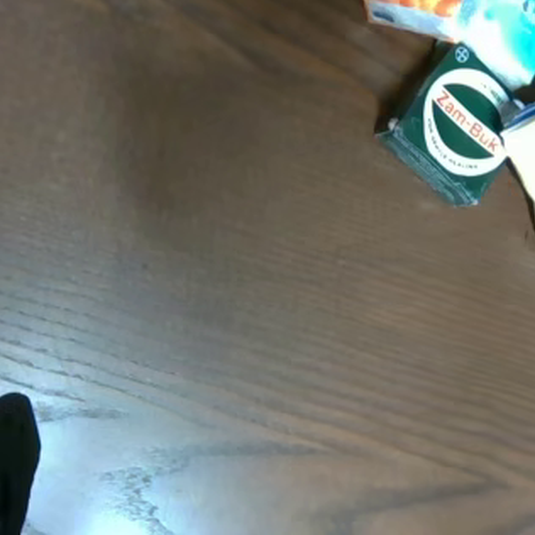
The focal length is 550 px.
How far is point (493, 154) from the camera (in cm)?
29.0
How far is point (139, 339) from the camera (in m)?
0.27
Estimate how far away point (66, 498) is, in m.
0.26
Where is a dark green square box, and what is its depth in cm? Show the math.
Pixel: (444, 131)
Opposite edges: (421, 176), (499, 82)
Size in the image = sqrt((499 - 421)**2 + (176 - 82)**2) = 122 px
Actual size ~ 6.4 cm
Distance from the camera = focal length * actual size / size in the image = 550 * 6.4 / 122 = 28.9 cm
